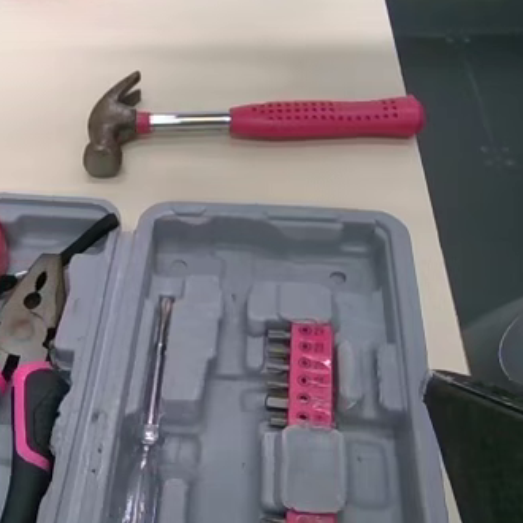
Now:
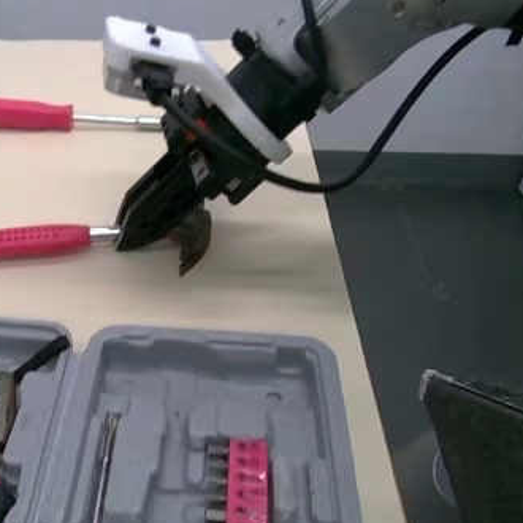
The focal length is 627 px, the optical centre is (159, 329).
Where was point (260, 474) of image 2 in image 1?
[325, 360]
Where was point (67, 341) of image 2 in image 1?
[116, 220]
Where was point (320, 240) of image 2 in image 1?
[392, 100]
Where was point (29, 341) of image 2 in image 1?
[75, 220]
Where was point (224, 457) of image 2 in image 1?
[285, 342]
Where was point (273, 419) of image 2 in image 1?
[338, 301]
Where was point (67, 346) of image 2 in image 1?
[116, 225]
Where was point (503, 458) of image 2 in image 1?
on the gripper
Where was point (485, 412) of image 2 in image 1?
on the gripper
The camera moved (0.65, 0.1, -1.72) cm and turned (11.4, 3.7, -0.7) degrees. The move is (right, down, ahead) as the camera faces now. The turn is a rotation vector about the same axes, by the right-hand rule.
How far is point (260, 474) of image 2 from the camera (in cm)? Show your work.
Same point in image 1: (325, 360)
Lens distortion: small
Corrected for the turn = (325, 360) rotated by (-11.4, -3.7, 0.7) degrees = (285, 488)
Disparity in x = 285 - 260 = 25 px
Pixels from centre = 285 - 159 = 126 px
Depth = (focal length * move right - pixels from centre * move ahead) / disparity = (627 * 0.65 - 126 * (-1.72)) / 25 = (407.55 - (-216.72)) / 25 = 624.27 / 25 = 25.0 cm
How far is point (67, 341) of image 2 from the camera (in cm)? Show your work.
Same point in image 1: (116, 220)
Lens distortion: small
Corrected for the turn = (116, 220) rotated by (-11.4, -3.7, 0.7) degrees = (76, 345)
Disparity in x = 76 - 67 = 9 px, too small to triangulate
Estimated depth: about 29.6 cm
